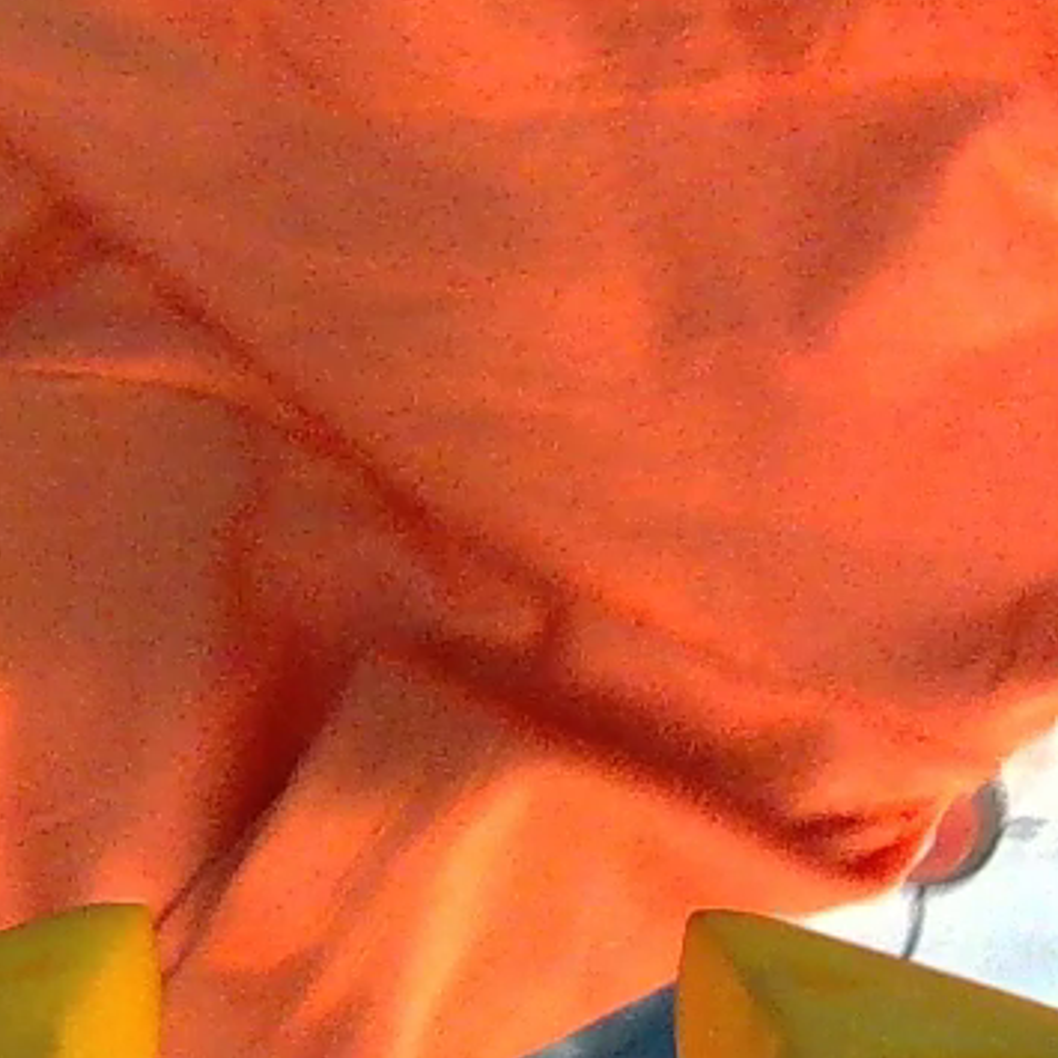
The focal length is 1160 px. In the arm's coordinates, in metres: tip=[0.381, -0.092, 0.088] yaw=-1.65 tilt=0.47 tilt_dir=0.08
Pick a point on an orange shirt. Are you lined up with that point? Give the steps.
Orange shirt: at (490, 284)
Going straight down, the gripper lands at: (452, 809)
Error right in the image ≈ 0.005 m
Error up in the image ≈ 0.070 m
Image right, in the arm's axes = (cos(yaw), sin(yaw)) = (cos(-1.65), sin(-1.65)) = (-0.079, -0.997)
Image up, in the arm's axes = (-sin(yaw), cos(yaw)) = (0.997, -0.079)
Move = error right · image right + error up · image up = 0.005 · (-0.079, -0.997) + 0.070 · (0.997, -0.079) = (0.069, -0.011) m
New position = tip + move = (0.381, -0.092) + (0.069, -0.011) = (0.450, -0.103) m
Length of the move = √(0.069² + (-0.011)²) = 0.070 m
Lined up (within 0.02 m)? 0.070 ≥ 0.02, so no
